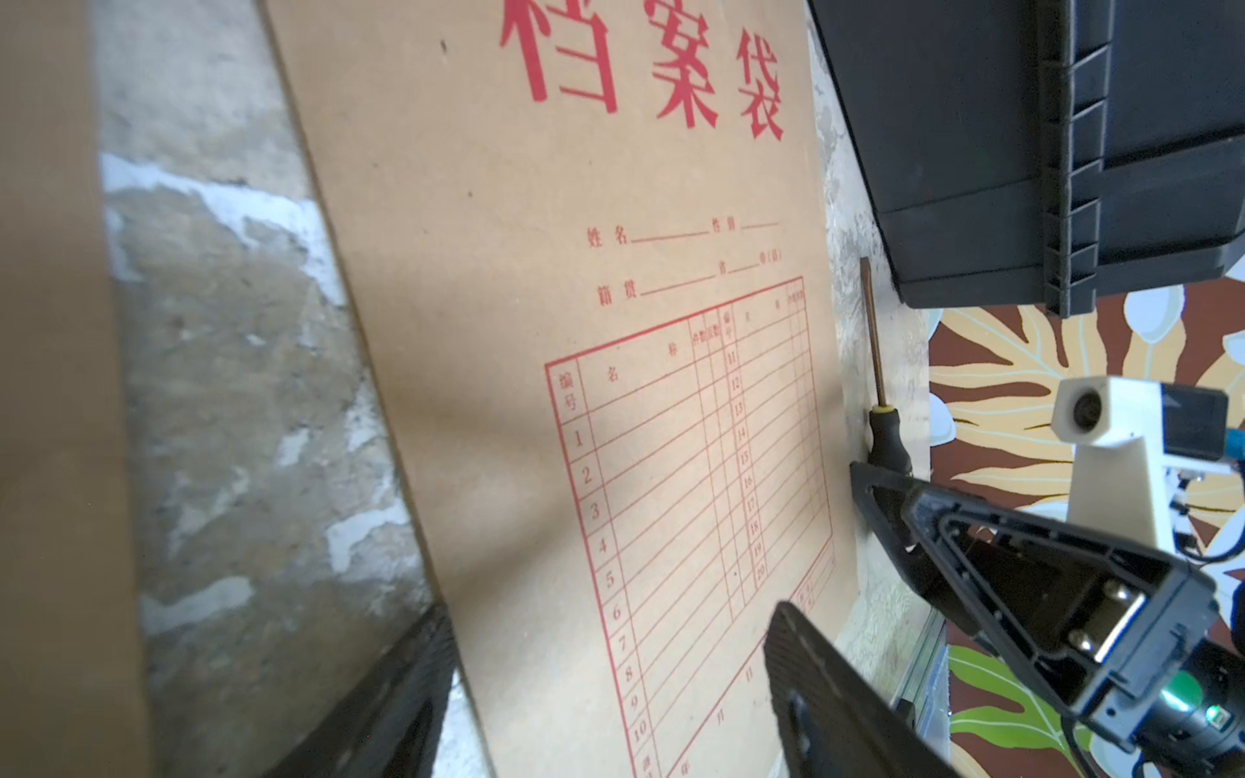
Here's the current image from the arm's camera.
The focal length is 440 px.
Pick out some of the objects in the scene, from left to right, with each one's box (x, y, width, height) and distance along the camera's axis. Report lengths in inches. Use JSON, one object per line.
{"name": "brown paper file envelope", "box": [268, 0, 589, 778], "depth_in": 4.9}
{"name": "floral rug", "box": [929, 262, 316, 516], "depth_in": 19.2}

